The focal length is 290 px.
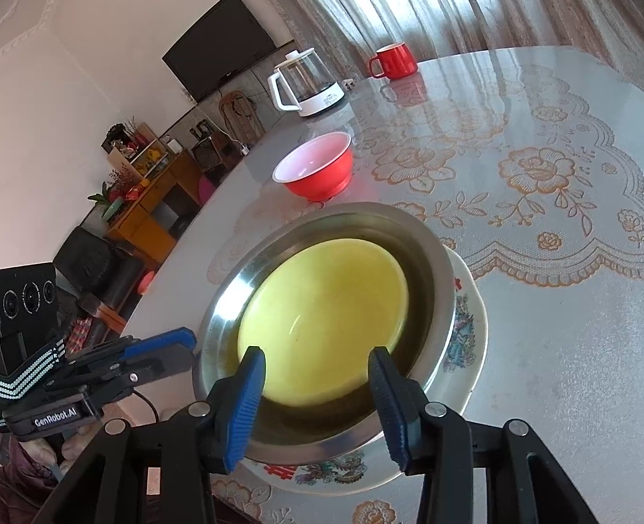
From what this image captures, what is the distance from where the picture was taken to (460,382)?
12.1 cm

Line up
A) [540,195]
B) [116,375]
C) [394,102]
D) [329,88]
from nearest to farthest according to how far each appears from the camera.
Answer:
[116,375] < [540,195] < [394,102] < [329,88]

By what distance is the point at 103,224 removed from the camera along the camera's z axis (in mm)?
2349

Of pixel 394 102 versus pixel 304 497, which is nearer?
pixel 304 497

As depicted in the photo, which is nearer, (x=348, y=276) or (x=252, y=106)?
(x=348, y=276)

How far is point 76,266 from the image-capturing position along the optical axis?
2025 mm

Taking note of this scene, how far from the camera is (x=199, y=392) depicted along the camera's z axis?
0.16 meters

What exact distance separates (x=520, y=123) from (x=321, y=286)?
1.110 ft

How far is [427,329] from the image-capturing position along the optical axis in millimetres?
123

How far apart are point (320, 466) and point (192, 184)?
3143 millimetres

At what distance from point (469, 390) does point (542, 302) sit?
0.10 metres

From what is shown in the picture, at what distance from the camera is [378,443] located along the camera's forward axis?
0.12 metres

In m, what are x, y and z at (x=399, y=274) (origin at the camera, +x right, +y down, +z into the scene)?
(0.043, 0.007, 0.157)

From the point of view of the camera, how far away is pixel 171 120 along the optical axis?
8.044 feet

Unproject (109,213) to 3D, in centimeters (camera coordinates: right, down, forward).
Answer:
(-208.0, -50.7, 228.2)

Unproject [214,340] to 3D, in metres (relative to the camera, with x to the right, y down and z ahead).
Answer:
(-0.077, 0.056, 0.193)

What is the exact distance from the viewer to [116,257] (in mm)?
2275

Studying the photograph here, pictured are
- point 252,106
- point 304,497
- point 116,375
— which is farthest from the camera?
point 252,106

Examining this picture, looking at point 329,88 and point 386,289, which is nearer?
point 386,289

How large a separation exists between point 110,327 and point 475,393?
8.783 feet

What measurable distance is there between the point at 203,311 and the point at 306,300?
0.660 feet

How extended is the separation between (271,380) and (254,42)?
89.49 inches

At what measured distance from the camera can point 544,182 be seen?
0.21 meters
